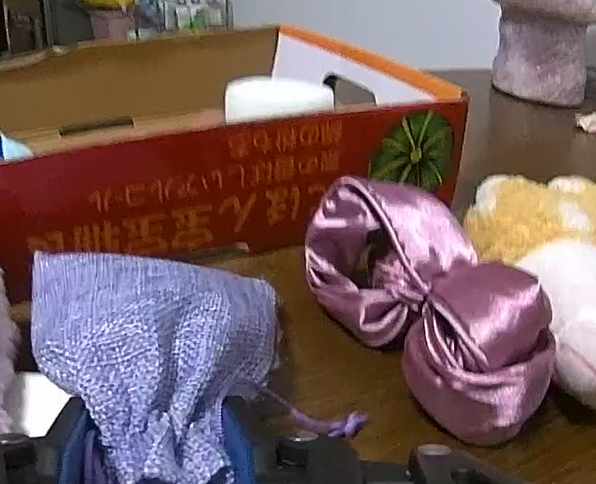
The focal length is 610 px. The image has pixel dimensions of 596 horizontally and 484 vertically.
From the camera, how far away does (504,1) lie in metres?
0.583

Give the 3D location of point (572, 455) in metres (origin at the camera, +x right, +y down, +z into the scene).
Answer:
(0.105, 0.075, 0.201)

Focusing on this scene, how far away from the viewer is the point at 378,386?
0.743 feet

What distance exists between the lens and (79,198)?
0.241 m

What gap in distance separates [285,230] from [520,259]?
121 mm

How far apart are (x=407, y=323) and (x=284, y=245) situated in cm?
9.3

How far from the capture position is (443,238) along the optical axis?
229 millimetres

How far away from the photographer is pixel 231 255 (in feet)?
0.968

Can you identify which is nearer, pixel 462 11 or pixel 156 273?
pixel 156 273

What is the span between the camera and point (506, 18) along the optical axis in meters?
0.608

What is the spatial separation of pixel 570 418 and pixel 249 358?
0.440 ft

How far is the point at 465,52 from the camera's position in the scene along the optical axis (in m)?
1.045

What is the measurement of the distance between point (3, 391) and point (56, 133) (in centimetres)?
31.6

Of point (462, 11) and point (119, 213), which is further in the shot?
point (462, 11)

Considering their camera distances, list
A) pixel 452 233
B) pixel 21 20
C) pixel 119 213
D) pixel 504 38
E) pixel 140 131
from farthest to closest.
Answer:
pixel 21 20 → pixel 504 38 → pixel 140 131 → pixel 119 213 → pixel 452 233

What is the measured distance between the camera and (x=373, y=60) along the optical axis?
1.303 feet

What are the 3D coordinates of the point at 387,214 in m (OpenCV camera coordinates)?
(0.034, -0.010, 0.232)
